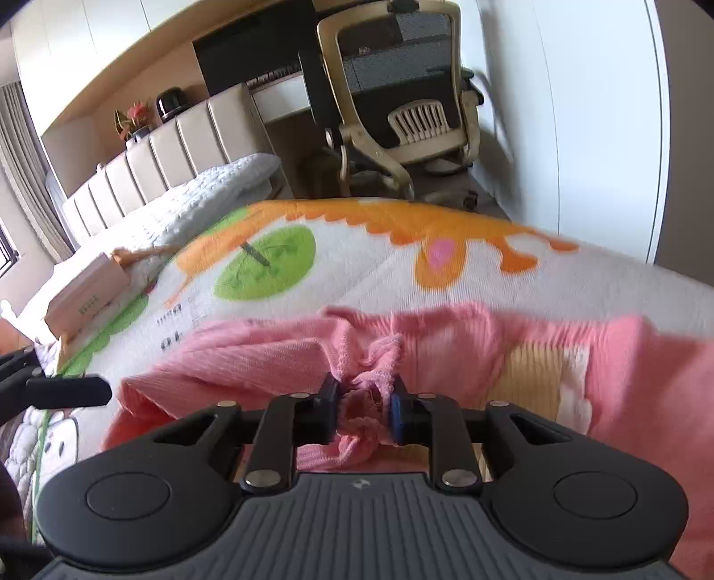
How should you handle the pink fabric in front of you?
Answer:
Pinch a fold firmly and lift it slowly so that it doesn't snag or drag other things along.
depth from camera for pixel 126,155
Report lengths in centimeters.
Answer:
125.0 cm
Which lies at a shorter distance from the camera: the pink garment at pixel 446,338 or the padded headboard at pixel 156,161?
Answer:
the pink garment
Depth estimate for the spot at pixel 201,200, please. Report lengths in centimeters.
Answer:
84.3 cm
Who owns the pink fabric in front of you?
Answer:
I can't tell from the photo.
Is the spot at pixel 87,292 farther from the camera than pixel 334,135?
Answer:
no
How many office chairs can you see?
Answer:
Just one.
